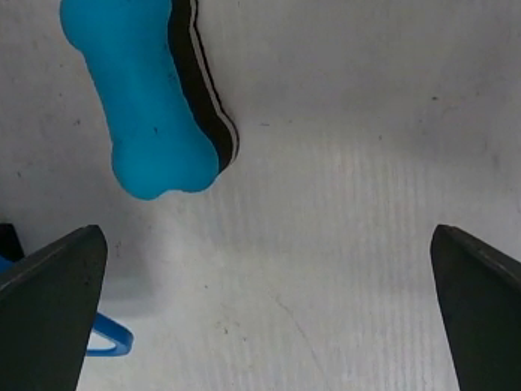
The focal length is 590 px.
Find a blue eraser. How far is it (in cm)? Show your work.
Pixel: (130, 21)
Opposite edges: (100, 99), (205, 64)
Size in the image = sqrt((205 - 100)^2 + (99 - 64)^2) = 111 px
Actual size: about 3.5 cm
Distance = focal length * actual size / size in the image = 590 * 3.5 / 111 = 18.6 cm
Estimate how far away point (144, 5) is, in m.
0.17
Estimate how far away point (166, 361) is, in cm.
24.9
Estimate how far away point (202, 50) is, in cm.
19.3
